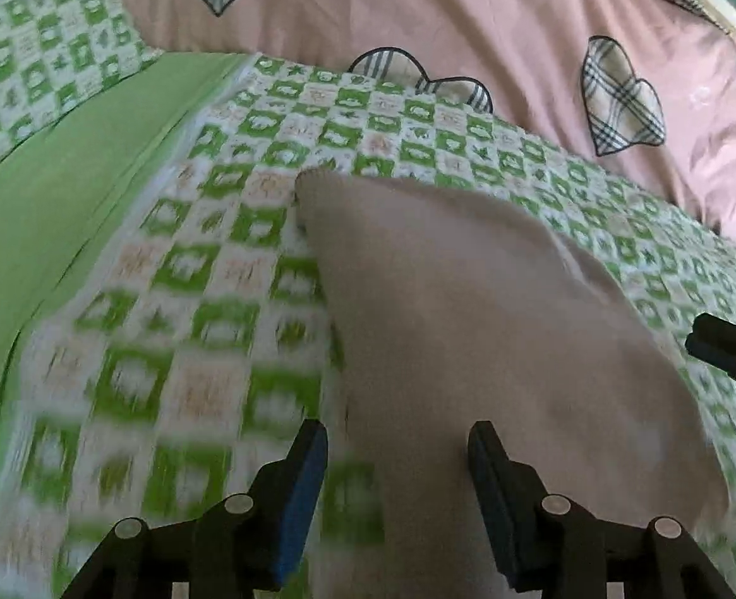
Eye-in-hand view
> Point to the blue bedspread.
Blue bedspread not found.
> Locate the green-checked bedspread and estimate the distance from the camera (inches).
[165, 297], 8.4 in
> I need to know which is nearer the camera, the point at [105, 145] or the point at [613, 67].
point at [105, 145]
